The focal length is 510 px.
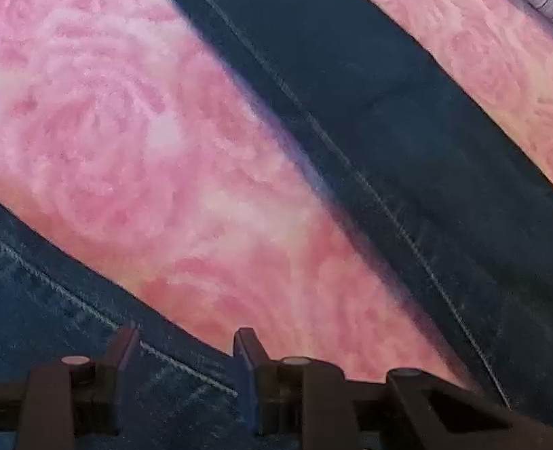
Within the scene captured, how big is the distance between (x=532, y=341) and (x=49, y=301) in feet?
0.918

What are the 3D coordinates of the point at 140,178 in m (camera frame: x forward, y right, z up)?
(0.260, -0.071, 0.025)

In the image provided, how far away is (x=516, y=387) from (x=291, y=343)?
14.7cm

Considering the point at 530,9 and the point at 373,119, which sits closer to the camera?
the point at 373,119

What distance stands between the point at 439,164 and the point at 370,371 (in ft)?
0.511

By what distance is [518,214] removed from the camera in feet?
1.138

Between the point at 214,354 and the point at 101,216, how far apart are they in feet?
0.294

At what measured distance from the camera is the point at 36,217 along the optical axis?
230 mm

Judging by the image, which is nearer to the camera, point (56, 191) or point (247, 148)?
point (56, 191)

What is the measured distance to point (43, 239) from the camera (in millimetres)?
221

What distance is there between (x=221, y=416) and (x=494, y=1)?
19.76 inches

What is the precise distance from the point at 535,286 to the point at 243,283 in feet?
0.692

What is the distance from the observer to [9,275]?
0.681 feet

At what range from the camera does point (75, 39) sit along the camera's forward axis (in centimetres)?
28.3

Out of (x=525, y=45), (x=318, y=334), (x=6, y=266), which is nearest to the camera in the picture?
(x=6, y=266)

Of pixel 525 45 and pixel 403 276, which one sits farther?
pixel 525 45

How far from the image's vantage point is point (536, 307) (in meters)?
0.314

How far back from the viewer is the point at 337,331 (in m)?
0.264

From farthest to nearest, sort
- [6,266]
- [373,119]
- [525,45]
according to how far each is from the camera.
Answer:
[525,45] > [373,119] > [6,266]

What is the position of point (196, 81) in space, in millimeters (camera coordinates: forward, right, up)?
(299, -47, 88)

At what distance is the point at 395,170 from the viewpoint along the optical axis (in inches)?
12.66

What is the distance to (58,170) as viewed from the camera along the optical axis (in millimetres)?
245

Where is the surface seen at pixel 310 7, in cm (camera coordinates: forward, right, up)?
(36.2, 3.0, 16.5)
